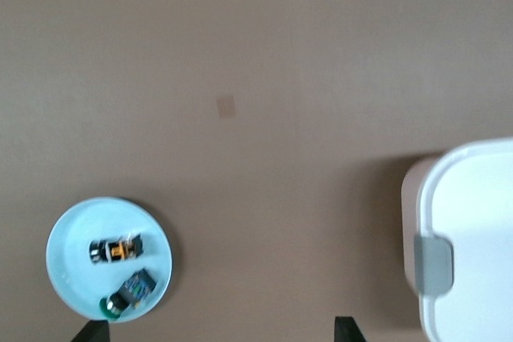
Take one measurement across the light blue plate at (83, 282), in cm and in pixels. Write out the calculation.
Real size ≈ 18.7 cm
Edges: (46, 259), (171, 259)
Size in pixels = 171 - 46 = 125 px
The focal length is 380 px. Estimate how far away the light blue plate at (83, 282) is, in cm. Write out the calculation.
Depth = focal length × real size / size in pixels = 380 × 18.7 / 125 = 56.8 cm
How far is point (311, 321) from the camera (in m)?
0.561
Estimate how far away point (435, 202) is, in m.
0.376
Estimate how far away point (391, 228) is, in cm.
53.8
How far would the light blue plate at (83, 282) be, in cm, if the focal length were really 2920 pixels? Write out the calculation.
Depth = focal length × real size / size in pixels = 2920 × 18.7 / 125 = 436.8 cm
